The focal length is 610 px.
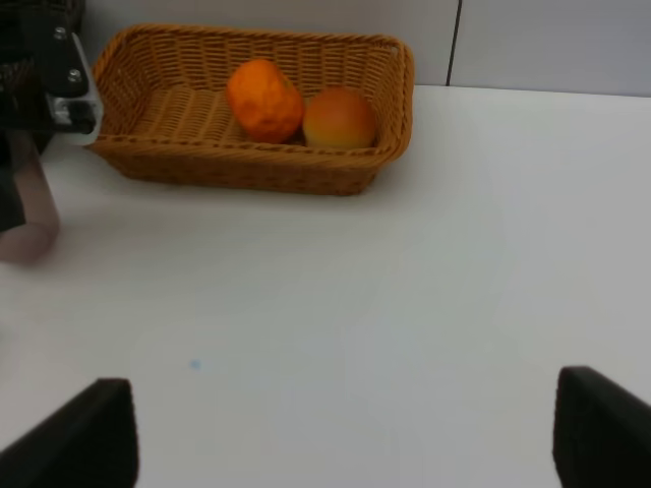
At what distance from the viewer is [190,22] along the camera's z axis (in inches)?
25.25

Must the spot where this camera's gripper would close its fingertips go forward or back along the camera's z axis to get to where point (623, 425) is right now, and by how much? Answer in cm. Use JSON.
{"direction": "back", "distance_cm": 2.1}

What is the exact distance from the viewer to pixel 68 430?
0.099 meters

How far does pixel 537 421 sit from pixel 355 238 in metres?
0.199

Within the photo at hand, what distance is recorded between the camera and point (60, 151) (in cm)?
59.8

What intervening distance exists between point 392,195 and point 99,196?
0.262m

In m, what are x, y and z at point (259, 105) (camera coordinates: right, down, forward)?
(-0.055, -0.123, 0.527)

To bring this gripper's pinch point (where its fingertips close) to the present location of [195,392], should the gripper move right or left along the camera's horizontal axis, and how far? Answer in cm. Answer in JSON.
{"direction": "left", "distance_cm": 9.1}

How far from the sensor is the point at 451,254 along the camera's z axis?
49.6cm

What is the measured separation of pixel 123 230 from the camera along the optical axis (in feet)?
1.716

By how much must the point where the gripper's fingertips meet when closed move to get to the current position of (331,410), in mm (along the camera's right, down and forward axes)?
(0, 76, 284)

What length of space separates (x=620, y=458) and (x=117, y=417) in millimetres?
90

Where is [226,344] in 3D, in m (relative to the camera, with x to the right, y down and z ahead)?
(-0.071, 0.069, 0.441)

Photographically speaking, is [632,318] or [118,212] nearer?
[632,318]

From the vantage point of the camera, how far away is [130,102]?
1.982 ft

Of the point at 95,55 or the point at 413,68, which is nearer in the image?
the point at 413,68

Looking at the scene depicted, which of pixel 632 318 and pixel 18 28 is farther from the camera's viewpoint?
pixel 632 318

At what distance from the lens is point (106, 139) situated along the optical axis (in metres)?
0.501

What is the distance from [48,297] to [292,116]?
9.80 inches

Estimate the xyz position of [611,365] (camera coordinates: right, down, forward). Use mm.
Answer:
(196, 80, 423)

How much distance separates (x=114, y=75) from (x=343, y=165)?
0.849ft

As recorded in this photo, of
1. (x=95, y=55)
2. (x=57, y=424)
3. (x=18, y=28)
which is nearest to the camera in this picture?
(x=57, y=424)

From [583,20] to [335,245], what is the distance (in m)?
0.330

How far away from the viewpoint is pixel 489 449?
15.08 inches

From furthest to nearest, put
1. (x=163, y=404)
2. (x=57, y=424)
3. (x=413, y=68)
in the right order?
(x=413, y=68) > (x=163, y=404) > (x=57, y=424)

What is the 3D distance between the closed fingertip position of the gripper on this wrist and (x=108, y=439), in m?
0.045

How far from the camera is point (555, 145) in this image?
58.8 centimetres
